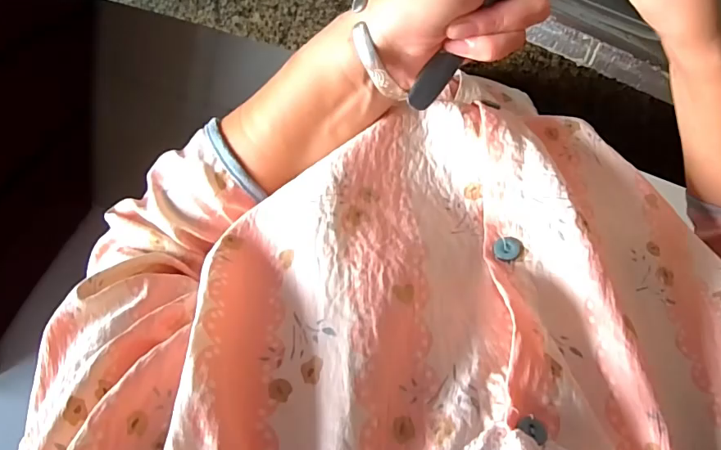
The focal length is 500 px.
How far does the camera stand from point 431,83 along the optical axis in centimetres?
25.2

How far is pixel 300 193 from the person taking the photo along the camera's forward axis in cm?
25.2

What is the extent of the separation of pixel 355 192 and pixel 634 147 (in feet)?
1.321

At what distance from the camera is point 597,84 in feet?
1.487

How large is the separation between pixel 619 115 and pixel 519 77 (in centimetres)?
12.7

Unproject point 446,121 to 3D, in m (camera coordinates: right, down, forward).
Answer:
(0.047, -0.058, 0.272)

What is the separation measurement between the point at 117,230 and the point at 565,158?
0.918ft

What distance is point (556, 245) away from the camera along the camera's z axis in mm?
219

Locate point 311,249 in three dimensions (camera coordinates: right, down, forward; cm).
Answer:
(-2.2, 1.1, 22.3)

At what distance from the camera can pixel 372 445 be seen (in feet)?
0.532

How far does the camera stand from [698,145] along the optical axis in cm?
26.5

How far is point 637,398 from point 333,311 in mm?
125

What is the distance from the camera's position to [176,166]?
0.284 m

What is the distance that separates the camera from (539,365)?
176 millimetres

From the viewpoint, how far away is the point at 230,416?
0.538ft

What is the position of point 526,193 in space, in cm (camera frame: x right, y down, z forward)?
(8.2, -1.5, 23.9)

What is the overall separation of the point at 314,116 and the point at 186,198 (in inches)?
3.57
